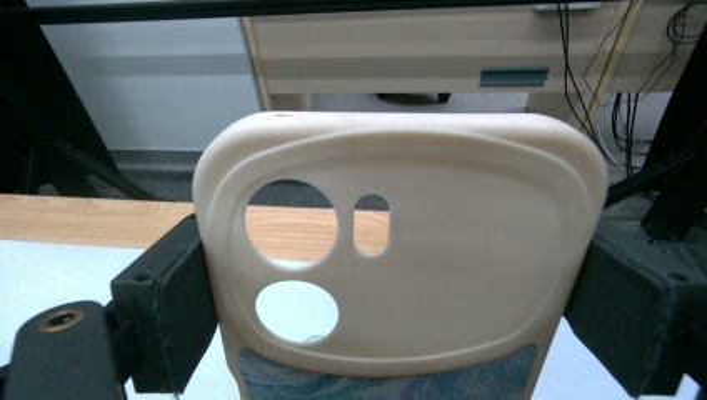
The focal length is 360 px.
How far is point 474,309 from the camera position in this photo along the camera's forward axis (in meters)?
0.080

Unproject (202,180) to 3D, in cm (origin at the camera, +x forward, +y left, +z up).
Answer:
(7.2, 3.0, 0.4)

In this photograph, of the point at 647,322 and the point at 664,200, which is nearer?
the point at 647,322

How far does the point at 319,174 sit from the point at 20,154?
1.702 m

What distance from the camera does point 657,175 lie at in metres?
1.013

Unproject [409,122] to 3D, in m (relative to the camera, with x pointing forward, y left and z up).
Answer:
(0.066, -0.010, 0.014)

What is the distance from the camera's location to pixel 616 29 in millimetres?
1083

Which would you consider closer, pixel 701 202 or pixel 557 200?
pixel 557 200

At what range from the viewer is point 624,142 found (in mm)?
1364

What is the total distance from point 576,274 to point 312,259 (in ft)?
0.996

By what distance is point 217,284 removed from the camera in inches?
3.16

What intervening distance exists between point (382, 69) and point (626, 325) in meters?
1.309

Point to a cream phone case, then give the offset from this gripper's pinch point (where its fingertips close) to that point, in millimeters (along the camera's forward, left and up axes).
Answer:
(466, 250), offset (-37, -15, -4)

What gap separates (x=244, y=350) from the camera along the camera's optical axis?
86 millimetres

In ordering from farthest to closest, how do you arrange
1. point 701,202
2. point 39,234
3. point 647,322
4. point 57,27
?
point 57,27 → point 701,202 → point 39,234 → point 647,322

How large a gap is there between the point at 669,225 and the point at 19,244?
149.6 cm

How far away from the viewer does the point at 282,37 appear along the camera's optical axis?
1256 millimetres

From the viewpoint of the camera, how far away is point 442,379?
8.6 centimetres
